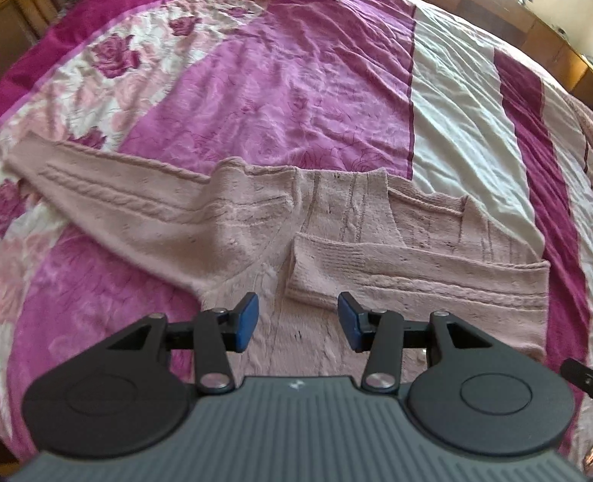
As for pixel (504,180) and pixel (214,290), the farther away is pixel (504,180).
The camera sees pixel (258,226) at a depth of 0.325 meters.
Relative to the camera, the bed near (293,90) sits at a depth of 0.438 meters.
